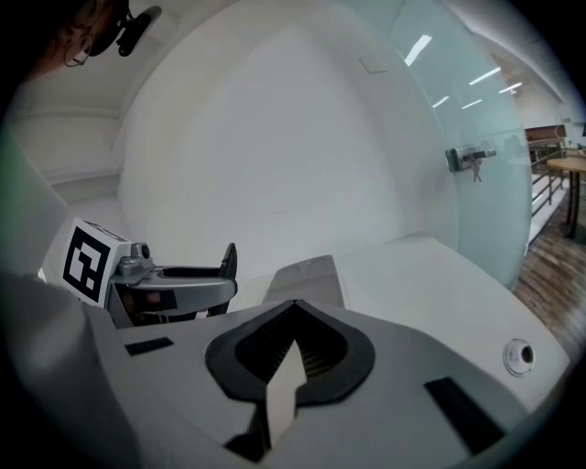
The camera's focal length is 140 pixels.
**Find the distance between point <223, 133> and point <264, 176>. Give it in m. Tell me briefly.**
Straight-line distance, point <223, 133> to point <264, 176>: 0.273 metres.

**What's the z-distance of point <317, 179> from the camera? Give it in m. Tell me briefly.**
The range from the camera to point <317, 179> is 0.469 metres.

**Please tell me the depth of point <223, 133> as seen from the camera. Give it in m. Tell me briefly.**
Point <223, 133> sits 0.466 metres from the camera.

**Would you say point <229, 202> is behind point <276, 118>, depth-wise, from the camera's view?**
Yep.

**What is the depth value of point <265, 227>? Give it in m. Tell me briefly.**
Relative to the camera, point <265, 227> sits at a depth of 0.564 metres.

**Less than 0.8 metres from the camera: is that where point <286, 114> is?**
Yep.

**Report the depth value at point <264, 176>. Give it in m. Tell me briefly.**
Looking through the camera, point <264, 176> is about 0.499 metres away.

**Tell me the distance between point <265, 227> and point <317, 179>. Give it in m. Tell me briefly.**
The real-world distance between point <265, 227> and point <317, 179> is approximately 0.276 metres.

